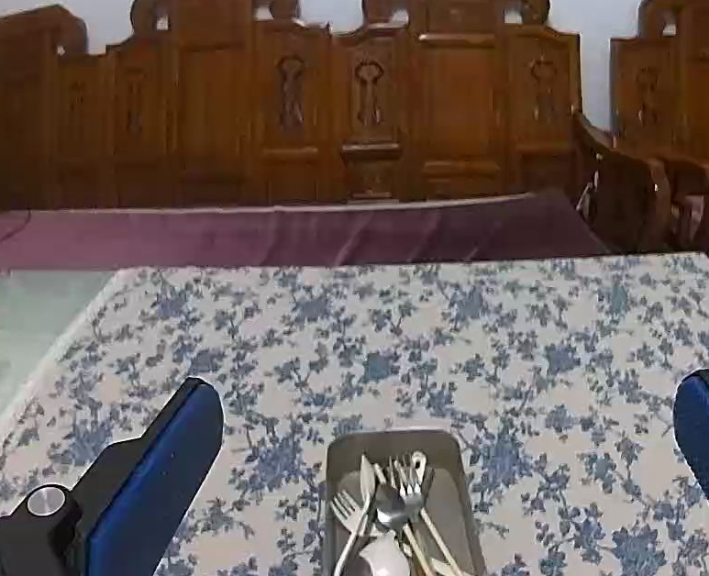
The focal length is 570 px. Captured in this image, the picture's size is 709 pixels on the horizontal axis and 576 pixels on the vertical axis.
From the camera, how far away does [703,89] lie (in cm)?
136.8

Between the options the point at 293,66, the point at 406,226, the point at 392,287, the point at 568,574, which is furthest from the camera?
the point at 293,66

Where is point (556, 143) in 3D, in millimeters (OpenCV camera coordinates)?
(557, -399, 1458)

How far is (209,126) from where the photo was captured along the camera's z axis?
153.6cm

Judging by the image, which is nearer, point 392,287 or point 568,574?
point 568,574

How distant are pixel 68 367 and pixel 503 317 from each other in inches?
24.58

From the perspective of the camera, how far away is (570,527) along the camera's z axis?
0.46 meters

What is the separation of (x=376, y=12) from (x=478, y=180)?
551 mm

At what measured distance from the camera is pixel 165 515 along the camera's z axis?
0.10m

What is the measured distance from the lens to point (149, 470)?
0.09 meters

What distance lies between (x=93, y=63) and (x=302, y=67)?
2.242ft

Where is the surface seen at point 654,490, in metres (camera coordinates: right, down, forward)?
(0.284, 0.210, 0.475)

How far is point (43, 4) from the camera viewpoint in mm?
1481

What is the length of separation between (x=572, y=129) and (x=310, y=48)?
774 mm

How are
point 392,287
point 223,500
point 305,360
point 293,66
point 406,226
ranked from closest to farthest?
point 223,500
point 305,360
point 392,287
point 406,226
point 293,66

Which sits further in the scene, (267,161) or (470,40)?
(267,161)

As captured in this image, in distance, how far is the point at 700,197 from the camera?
1.05m

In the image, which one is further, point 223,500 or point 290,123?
point 290,123

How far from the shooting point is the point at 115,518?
3.13 inches

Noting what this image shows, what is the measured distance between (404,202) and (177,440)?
146.5 centimetres

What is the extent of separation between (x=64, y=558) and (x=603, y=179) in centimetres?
136.9

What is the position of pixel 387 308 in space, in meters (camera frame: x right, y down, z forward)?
(0.048, 0.030, 0.828)

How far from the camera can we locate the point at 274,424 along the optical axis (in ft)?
2.04
